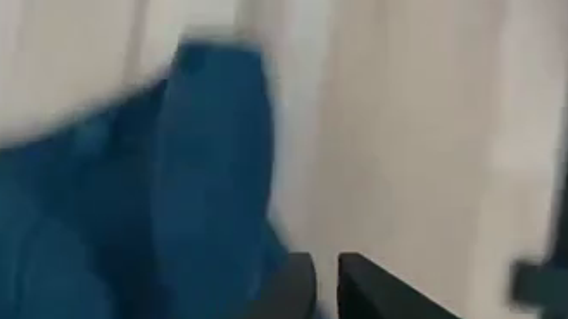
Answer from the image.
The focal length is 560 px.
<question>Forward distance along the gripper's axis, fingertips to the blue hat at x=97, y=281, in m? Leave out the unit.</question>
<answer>0.113</answer>
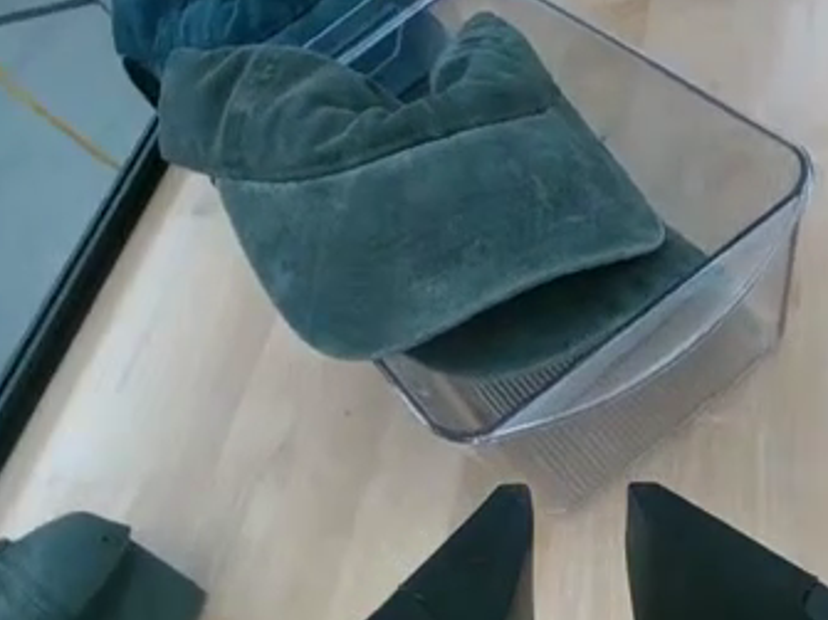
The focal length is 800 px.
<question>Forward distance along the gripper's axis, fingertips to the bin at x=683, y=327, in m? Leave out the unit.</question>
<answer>0.159</answer>
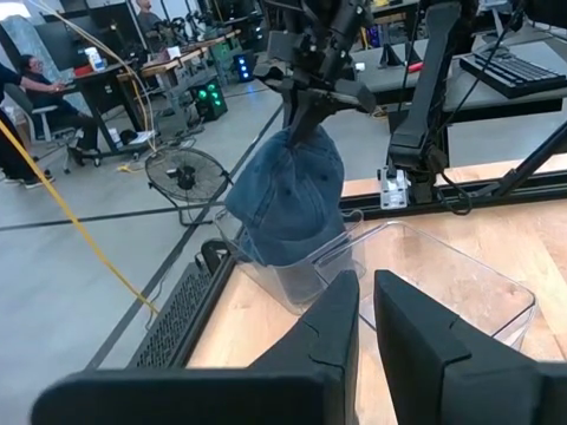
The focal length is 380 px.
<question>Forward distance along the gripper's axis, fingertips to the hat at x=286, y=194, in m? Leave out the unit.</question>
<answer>0.404</answer>
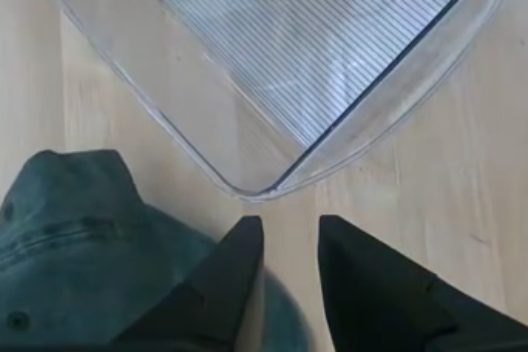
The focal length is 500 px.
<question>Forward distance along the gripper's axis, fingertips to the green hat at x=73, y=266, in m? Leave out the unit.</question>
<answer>0.105</answer>
